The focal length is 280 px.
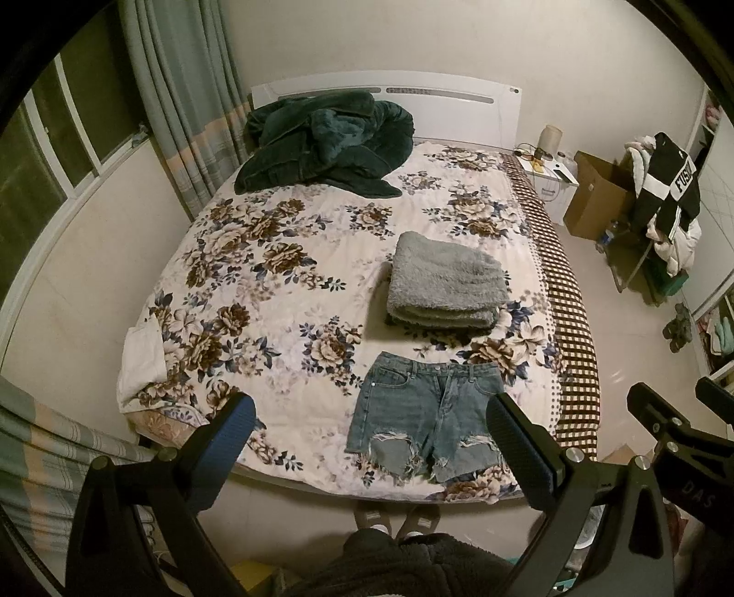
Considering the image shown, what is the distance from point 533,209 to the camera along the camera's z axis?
1.118m

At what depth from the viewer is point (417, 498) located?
1.957 ft

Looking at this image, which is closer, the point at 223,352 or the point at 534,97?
the point at 223,352

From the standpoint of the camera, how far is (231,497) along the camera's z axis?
0.912 meters

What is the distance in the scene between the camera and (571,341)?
2.415ft

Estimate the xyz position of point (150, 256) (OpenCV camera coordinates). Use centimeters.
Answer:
(-114.7, -27.7, 114.2)

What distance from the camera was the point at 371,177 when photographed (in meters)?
1.198

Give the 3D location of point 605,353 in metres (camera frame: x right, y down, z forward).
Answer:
(1.357, 0.256, 1.156)

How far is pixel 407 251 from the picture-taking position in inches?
28.42

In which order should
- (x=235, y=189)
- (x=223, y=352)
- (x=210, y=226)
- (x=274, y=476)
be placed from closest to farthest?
1. (x=274, y=476)
2. (x=223, y=352)
3. (x=210, y=226)
4. (x=235, y=189)

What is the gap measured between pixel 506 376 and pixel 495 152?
150.8 cm

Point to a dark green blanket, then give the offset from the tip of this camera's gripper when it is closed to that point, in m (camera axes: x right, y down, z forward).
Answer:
(320,147), offset (-0.210, -0.761, 0.977)

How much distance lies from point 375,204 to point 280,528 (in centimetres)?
143.6

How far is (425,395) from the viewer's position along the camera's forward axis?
0.702m

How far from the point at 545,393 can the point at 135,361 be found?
134.9cm

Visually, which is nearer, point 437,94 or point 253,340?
point 253,340

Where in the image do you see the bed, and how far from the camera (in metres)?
[285,285], 0.923 metres

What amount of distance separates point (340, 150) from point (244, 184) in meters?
0.540

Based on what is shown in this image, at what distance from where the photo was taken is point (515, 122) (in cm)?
136.1
